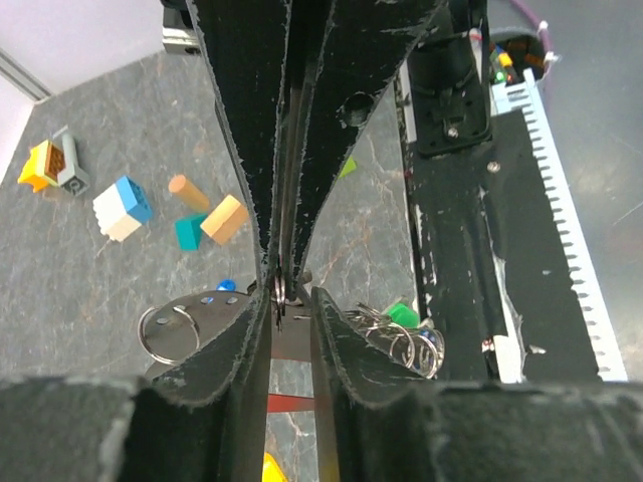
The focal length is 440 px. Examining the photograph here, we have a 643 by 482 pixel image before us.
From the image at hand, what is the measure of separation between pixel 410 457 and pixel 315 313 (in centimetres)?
8.3

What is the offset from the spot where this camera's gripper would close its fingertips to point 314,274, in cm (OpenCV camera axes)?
(0.4, 1.4, 28.1)

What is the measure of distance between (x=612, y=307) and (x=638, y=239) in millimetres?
59

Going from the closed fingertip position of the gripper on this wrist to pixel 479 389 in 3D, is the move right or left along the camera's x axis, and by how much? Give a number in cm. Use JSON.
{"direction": "right", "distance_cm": 2.3}

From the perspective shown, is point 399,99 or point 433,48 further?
point 399,99

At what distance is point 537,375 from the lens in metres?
0.32

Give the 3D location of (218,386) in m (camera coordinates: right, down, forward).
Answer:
(-0.017, 0.024, 0.072)

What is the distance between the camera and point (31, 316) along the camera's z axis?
55.0 cm

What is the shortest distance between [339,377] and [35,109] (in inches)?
38.29

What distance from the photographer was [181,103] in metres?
0.64

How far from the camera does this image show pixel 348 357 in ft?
0.29

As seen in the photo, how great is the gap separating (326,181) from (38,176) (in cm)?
69.4

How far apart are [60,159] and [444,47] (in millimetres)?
594

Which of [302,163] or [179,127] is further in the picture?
[179,127]

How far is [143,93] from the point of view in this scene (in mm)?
694

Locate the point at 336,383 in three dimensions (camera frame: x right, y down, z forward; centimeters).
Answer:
(0.2, 2.4, 7.4)

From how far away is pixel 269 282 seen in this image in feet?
0.47

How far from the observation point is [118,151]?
2.127 ft

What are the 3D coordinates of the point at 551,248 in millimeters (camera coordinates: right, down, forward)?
(185, 6, 362)

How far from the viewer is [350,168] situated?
18.50 inches

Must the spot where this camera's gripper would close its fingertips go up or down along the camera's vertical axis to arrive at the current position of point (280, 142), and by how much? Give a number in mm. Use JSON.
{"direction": "up", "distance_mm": 45}

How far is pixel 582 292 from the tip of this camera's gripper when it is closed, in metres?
0.28

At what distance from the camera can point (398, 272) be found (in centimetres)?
40.0

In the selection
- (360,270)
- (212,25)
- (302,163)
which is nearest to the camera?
(212,25)

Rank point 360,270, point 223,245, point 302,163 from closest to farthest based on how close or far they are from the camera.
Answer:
point 302,163, point 360,270, point 223,245

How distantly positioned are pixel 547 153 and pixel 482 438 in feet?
1.40

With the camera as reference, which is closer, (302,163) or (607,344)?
(302,163)
